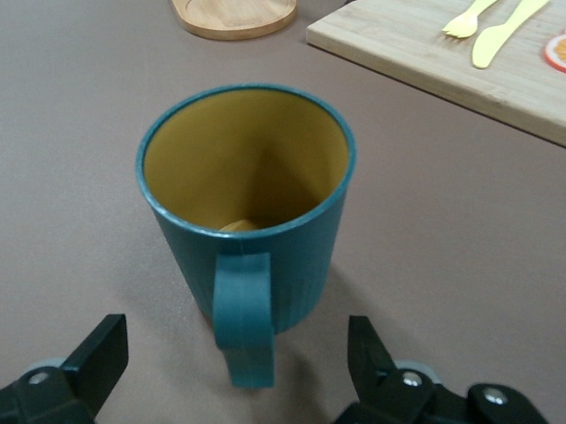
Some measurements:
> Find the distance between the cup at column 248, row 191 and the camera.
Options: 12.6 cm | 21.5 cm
21.5 cm
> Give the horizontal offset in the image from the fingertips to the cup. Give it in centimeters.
right by 0.3 cm
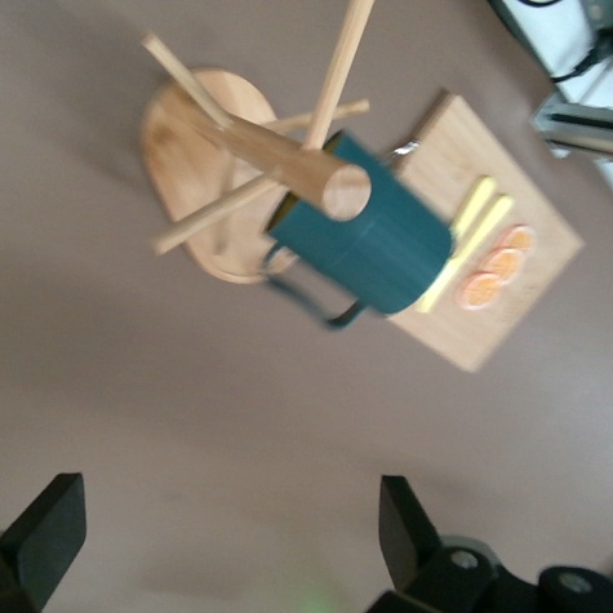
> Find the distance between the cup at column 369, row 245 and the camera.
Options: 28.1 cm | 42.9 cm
28.1 cm
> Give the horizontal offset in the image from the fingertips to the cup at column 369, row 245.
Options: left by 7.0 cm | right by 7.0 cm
right by 7.0 cm
